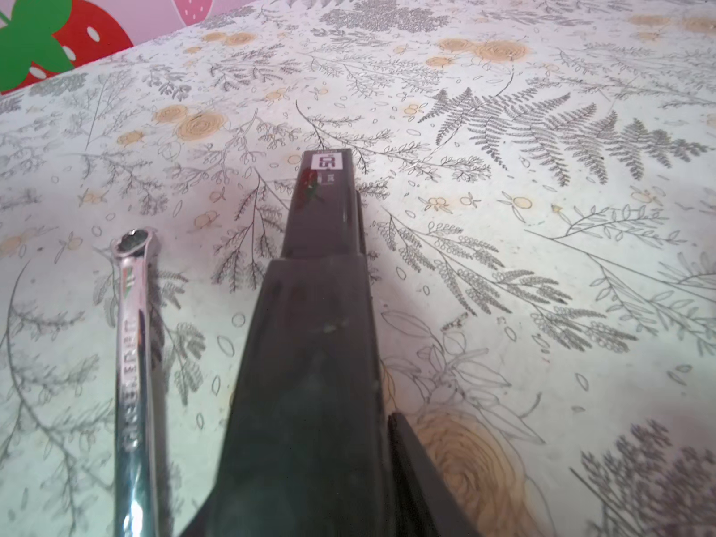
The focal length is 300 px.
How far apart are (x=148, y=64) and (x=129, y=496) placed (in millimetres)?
387

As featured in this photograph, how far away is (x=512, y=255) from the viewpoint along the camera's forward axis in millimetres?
145

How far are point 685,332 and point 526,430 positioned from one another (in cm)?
7.3

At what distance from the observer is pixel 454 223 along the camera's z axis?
0.157 metres

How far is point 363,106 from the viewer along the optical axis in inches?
9.04

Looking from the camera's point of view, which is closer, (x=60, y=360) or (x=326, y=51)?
(x=60, y=360)

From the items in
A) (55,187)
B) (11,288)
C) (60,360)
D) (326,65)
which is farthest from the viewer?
(326,65)

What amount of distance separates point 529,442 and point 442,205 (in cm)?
10.4

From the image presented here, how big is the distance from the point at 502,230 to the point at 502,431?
86mm

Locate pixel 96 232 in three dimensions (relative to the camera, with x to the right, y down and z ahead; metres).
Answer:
(-0.153, -0.020, 0.162)

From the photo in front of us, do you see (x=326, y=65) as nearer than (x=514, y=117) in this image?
No

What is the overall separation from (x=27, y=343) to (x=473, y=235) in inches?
8.31

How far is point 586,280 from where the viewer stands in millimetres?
136

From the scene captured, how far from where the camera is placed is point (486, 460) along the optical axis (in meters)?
0.099

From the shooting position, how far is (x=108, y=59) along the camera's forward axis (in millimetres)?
325

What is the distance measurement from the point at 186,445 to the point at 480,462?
9.7 cm

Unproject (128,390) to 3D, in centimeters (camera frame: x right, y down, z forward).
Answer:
(-8.4, 4.2, 10.4)

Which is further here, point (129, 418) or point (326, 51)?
point (326, 51)

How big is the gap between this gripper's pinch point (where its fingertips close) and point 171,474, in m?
0.054

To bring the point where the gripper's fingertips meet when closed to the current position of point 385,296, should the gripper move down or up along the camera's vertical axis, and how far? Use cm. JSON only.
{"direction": "up", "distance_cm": 3.7}

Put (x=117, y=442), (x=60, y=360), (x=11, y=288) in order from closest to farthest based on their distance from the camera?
(x=117, y=442)
(x=60, y=360)
(x=11, y=288)

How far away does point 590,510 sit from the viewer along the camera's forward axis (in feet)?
0.305

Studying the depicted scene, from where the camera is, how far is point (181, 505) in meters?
0.092

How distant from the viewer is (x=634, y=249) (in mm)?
145

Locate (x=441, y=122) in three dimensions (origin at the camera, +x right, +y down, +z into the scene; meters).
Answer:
(0.056, -0.095, 0.212)

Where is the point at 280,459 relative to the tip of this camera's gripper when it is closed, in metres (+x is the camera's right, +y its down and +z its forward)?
(-0.003, -0.018, -0.046)

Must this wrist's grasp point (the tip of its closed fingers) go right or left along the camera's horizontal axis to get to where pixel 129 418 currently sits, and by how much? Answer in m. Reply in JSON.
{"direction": "left", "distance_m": 0.070}
